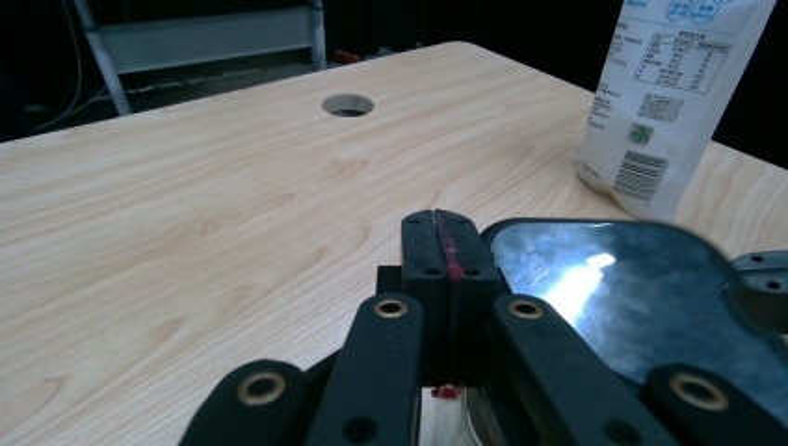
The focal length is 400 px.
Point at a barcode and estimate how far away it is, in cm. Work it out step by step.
Location: (642, 170)
Endpoints: (631, 195), (648, 156)
Apparent size = sqrt((648 - 631)^2 + (195 - 156)^2) = 43 px
True size ≈ 2.9 cm
Depth = focal length * true size / apparent size = 400 * 2.9 / 43 = 27.0 cm
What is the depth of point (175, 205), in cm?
26.5
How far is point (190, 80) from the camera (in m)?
1.513
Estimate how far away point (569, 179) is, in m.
0.319
